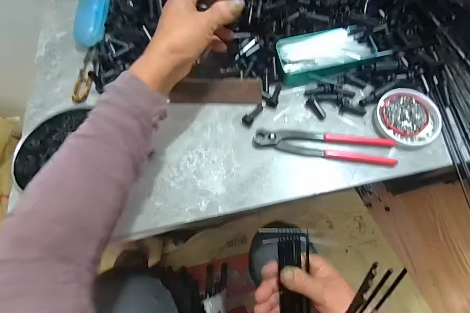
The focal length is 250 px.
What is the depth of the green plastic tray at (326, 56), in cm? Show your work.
Edges: (279, 64), (374, 44)
True span across the line of sight: about 15.4 cm
Apparent span = sqrt((374 - 279)^2 + (64 - 44)^2) = 97 px
Distance from the camera = focal length * true span / apparent span = 250 * 15.4 / 97 = 39.7 cm
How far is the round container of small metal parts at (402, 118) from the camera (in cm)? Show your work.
Edges: (372, 118), (442, 119)
True span across the line of sight: about 10.3 cm
Apparent span = sqrt((442 - 372)^2 + (119 - 118)^2) = 70 px
Distance from the camera = focal length * true span / apparent span = 250 * 10.3 / 70 = 36.8 cm
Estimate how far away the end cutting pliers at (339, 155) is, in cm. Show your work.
Edges: (252, 141), (396, 159)
True span across the line of sight: about 20.9 cm
Apparent span = sqrt((396 - 252)^2 + (159 - 141)^2) = 145 px
Distance from the camera = focal length * true span / apparent span = 250 * 20.9 / 145 = 36.0 cm
